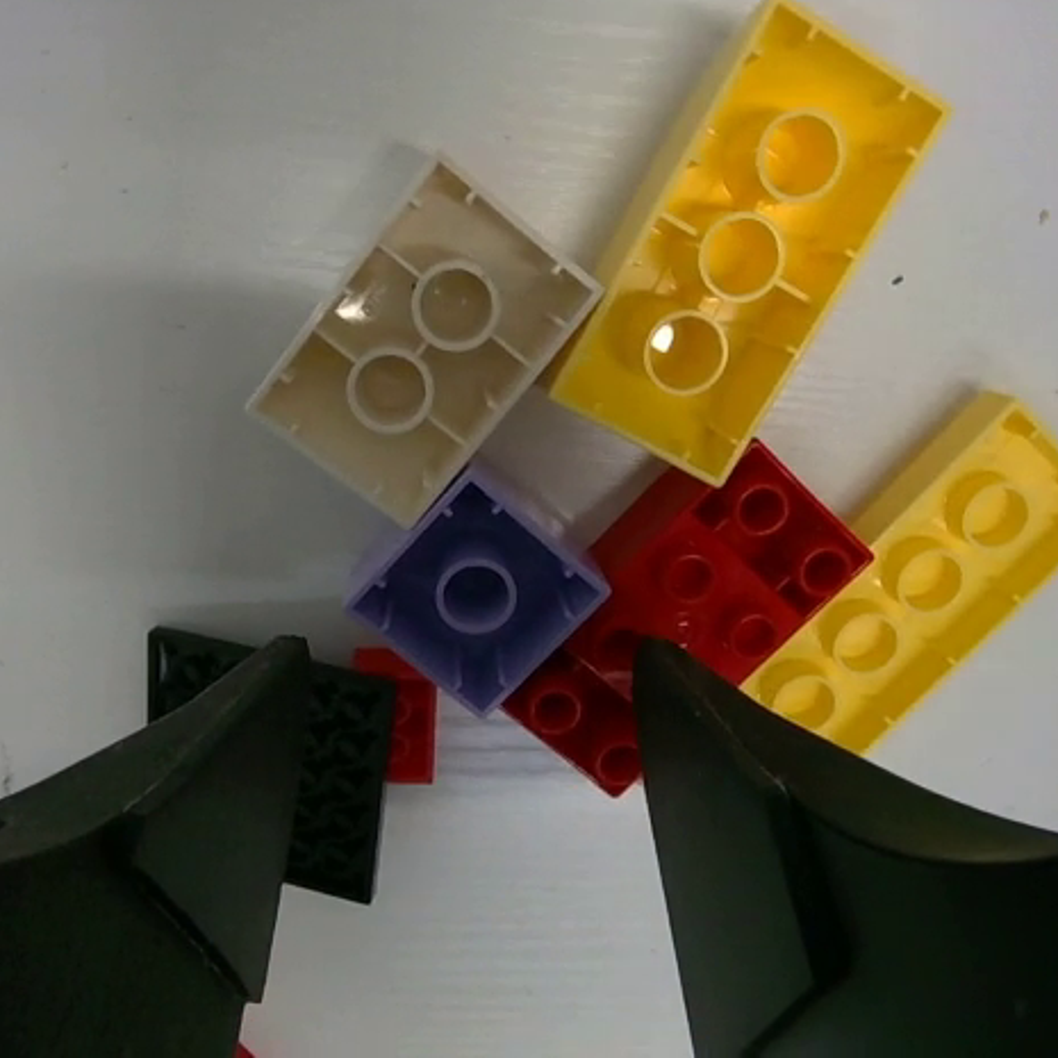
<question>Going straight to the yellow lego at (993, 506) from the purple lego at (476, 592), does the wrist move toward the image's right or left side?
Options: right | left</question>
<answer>right</answer>
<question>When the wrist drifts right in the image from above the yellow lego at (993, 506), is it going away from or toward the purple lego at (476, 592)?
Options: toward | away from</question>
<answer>away from</answer>
